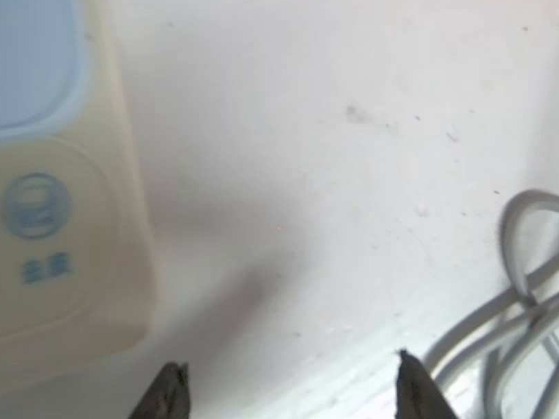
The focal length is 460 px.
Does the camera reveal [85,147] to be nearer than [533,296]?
Yes

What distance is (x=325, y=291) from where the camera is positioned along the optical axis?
0.440 ft

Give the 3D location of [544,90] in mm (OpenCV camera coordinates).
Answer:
(87, -37, 146)

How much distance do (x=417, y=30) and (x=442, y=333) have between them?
0.278 feet

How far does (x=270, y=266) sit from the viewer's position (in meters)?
0.130

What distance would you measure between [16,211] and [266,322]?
6.6 centimetres

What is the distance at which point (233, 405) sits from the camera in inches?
5.10

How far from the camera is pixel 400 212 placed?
138 mm

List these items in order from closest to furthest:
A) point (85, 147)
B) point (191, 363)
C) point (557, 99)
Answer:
point (85, 147) < point (191, 363) < point (557, 99)

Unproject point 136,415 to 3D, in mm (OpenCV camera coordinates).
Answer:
(-24, 32, 86)

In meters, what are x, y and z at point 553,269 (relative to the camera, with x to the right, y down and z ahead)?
(0.087, 0.016, 0.152)

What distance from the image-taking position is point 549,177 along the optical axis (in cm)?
14.9

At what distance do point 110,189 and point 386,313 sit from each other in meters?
0.083

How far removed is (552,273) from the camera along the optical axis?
0.152 m

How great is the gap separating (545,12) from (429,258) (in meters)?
0.086

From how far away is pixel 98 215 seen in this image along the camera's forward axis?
100mm

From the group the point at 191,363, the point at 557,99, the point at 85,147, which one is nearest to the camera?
the point at 85,147

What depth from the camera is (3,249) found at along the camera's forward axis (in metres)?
0.097

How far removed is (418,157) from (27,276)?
0.105 meters

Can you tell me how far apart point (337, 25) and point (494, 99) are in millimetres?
56

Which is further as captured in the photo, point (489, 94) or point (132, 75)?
point (489, 94)

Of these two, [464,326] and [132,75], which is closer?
[132,75]

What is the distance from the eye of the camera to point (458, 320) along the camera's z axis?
14.4 cm
